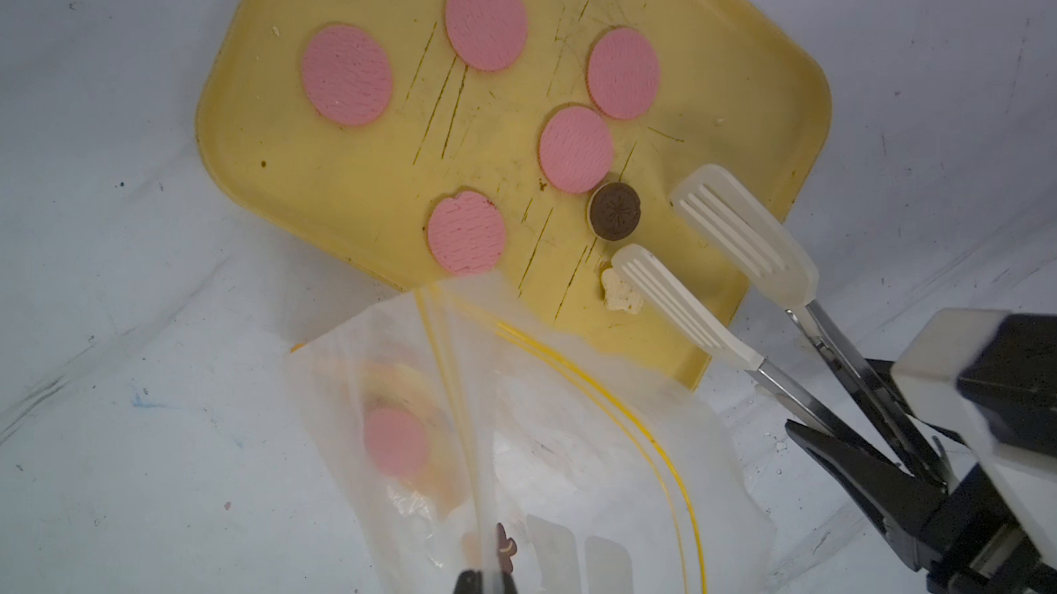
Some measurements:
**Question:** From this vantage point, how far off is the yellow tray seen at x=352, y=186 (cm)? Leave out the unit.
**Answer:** 22.6

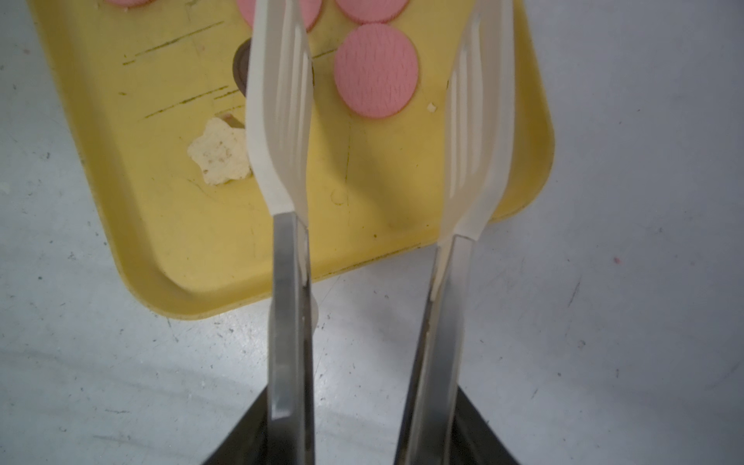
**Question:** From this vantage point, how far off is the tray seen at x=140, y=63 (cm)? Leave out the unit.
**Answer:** 12.8

